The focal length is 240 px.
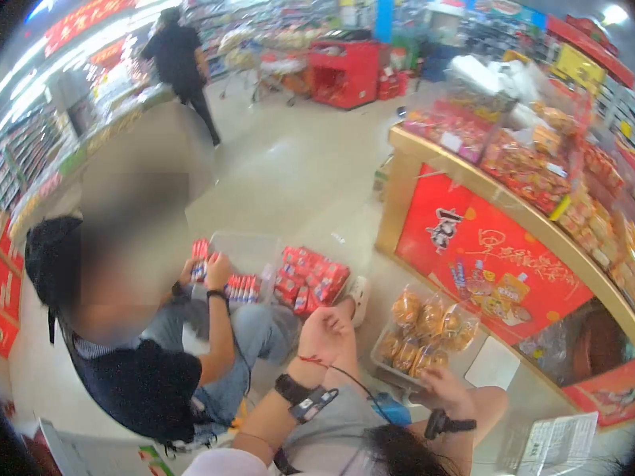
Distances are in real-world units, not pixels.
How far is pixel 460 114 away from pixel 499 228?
1.605ft

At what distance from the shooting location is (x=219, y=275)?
0.657 m

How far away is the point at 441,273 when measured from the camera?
102.5 cm

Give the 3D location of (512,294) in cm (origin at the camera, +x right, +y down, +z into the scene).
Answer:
(79.9, 23.6, 74.5)

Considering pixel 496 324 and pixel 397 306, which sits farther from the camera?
pixel 496 324

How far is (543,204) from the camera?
1.589 feet

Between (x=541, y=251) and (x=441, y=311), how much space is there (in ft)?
1.387

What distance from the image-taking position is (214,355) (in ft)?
1.745

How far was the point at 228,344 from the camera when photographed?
565 mm

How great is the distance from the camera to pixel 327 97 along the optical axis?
2.559 m

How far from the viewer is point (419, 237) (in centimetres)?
103.6

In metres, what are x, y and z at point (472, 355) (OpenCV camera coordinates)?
(0.758, 0.587, 0.923)

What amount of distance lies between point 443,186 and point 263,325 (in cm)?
73.7

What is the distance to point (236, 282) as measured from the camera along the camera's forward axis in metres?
0.906

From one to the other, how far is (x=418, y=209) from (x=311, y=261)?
20.49 inches

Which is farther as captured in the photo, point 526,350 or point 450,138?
point 526,350

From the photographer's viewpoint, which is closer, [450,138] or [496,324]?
[450,138]

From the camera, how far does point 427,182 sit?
0.831m

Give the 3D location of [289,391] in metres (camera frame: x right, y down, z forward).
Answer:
(-0.048, 0.241, 0.328)

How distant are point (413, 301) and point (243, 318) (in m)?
0.498

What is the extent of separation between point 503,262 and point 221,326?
96.9cm
